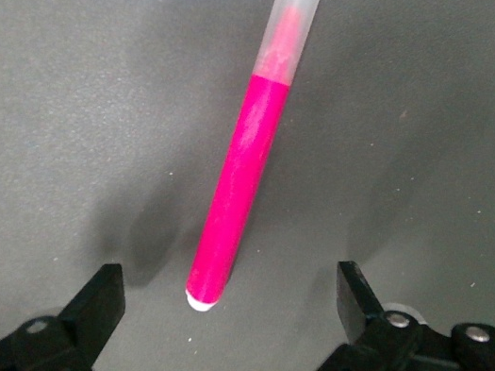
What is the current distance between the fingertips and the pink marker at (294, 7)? about 121 mm
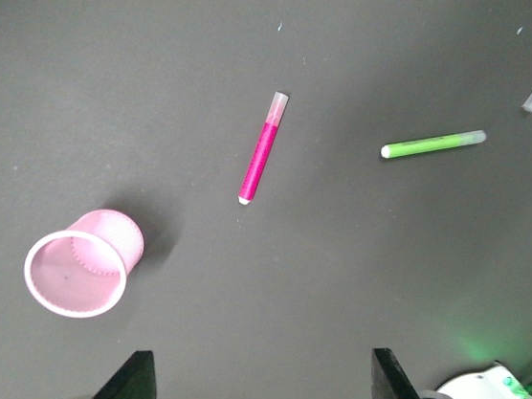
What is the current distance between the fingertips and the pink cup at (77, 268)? about 352 mm
